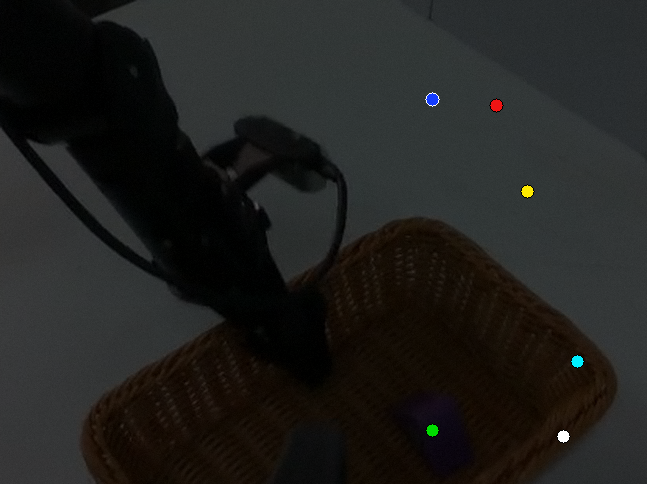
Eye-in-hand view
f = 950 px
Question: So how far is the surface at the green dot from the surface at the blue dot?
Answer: Around 0.391 m.

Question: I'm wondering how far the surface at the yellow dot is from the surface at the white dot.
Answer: Around 0.289 m.

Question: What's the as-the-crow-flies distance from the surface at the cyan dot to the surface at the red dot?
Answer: Around 0.348 m.

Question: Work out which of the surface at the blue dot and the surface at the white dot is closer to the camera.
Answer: The surface at the white dot.

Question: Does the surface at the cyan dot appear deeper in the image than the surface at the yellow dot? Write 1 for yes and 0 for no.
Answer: 0

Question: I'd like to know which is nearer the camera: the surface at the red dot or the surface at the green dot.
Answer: The surface at the green dot.

